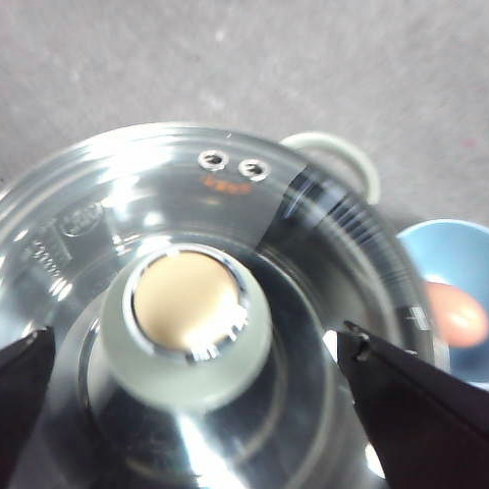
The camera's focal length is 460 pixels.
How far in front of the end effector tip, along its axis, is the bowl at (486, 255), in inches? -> Roughly 7.9 in.
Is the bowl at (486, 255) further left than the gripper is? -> no
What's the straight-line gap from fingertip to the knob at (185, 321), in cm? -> Approximately 3.1 cm.
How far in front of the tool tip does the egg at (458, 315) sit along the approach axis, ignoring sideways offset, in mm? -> Roughly 174 mm ahead of the tips.
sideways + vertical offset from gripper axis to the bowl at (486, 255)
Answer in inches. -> Move 8.3 in right and 2.1 in down.
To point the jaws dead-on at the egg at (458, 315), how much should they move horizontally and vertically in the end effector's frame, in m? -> It's 0.183 m right and 0.089 m down.
